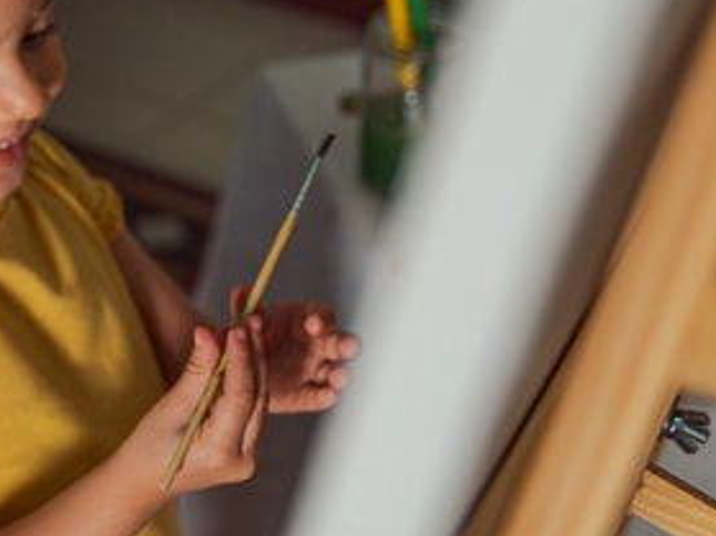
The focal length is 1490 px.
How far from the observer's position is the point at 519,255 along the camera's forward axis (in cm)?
30

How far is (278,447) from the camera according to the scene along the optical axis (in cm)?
120

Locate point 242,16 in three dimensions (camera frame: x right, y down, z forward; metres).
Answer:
(-0.19, -0.42, 2.46)

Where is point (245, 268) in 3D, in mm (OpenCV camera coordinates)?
(-107, 0, 1406)

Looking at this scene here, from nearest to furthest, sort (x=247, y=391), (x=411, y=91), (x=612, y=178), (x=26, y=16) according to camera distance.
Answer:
1. (x=612, y=178)
2. (x=247, y=391)
3. (x=26, y=16)
4. (x=411, y=91)

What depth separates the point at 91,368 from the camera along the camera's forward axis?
0.82m

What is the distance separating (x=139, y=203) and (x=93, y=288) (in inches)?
43.8

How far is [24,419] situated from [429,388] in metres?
0.50

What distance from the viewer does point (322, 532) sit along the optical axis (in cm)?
33

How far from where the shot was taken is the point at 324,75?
4.46 ft

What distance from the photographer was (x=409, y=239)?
0.30 metres

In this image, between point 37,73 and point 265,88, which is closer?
point 37,73

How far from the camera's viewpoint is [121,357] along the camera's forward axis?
2.77 ft

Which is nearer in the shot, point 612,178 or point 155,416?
point 612,178

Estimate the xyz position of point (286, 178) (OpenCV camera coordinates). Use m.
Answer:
(-0.06, -0.08, 1.30)

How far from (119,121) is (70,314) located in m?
1.34

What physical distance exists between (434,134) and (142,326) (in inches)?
24.5

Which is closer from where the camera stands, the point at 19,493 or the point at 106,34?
the point at 19,493

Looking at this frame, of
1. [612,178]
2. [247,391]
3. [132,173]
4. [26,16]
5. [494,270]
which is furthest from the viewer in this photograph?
[132,173]

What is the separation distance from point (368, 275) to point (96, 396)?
34cm

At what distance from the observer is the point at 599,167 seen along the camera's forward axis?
0.32 metres

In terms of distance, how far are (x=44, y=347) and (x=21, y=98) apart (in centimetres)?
15

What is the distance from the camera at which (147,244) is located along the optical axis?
6.14 feet
